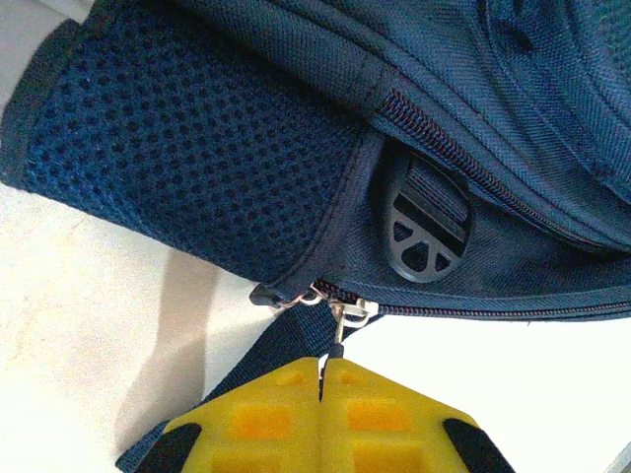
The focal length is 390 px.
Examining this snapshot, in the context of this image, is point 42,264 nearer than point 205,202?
No

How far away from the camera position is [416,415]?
6.6 centimetres

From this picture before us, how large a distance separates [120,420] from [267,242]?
3.65 inches

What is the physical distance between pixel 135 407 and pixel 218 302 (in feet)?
0.146

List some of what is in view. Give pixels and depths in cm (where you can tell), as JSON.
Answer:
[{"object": "mesh side pocket", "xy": [187, 168]}, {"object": "black strap buckle", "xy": [427, 228], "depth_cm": 10.8}]

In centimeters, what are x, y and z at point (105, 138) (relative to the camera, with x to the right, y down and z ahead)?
(-4.1, -1.9, 7.5)

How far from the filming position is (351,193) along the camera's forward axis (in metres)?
0.095

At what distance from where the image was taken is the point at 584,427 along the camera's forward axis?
0.718ft

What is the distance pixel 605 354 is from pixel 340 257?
0.214 meters

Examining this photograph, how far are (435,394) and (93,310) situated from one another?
0.482 feet

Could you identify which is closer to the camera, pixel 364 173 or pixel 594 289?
pixel 364 173

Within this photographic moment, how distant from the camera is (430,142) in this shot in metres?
0.099

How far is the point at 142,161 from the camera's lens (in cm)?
7.8

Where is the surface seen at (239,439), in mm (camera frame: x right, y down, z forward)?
(-12, 32, 60)

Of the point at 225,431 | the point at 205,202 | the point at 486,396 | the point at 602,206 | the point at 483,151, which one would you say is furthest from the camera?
the point at 486,396

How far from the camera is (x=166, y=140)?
0.079 metres

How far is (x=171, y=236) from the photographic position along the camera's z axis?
0.085m

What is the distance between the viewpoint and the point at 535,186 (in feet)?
0.382
